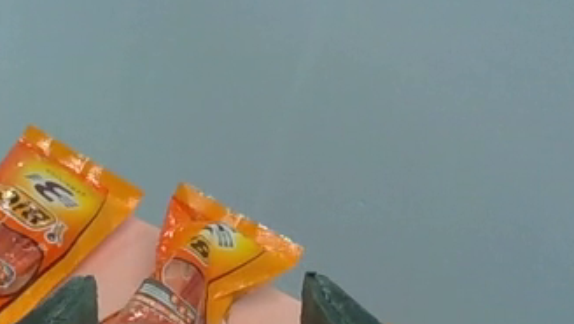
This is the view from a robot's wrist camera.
With respect to the gripper tips, the lateral displacement of the orange bag seen at [214, 253] is 5mm right.
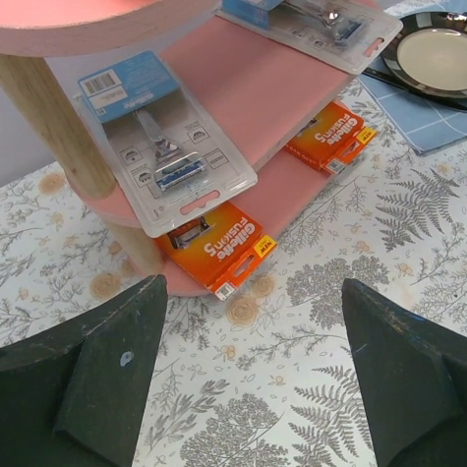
With respect to the gripper tips, the lateral displacement of the wooden post seen at [27, 81] is 132mm left.
